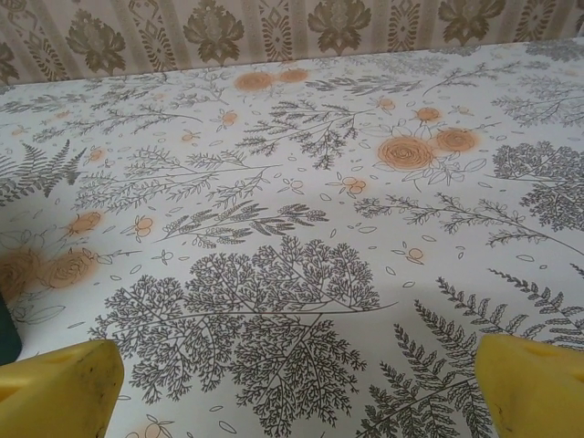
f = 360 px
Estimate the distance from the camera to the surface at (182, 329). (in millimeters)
186
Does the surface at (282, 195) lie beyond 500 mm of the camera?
No
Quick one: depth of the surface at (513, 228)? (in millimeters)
210
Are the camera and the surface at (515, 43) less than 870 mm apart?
Yes
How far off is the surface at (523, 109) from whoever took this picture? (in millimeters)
290
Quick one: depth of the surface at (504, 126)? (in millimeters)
277
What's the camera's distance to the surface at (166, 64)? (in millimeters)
432
